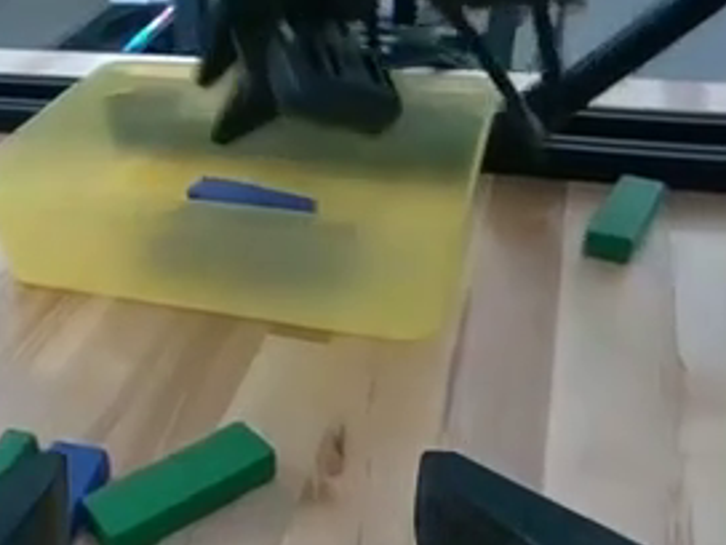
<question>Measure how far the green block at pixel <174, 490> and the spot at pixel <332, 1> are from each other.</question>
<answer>~8.6 inches</answer>
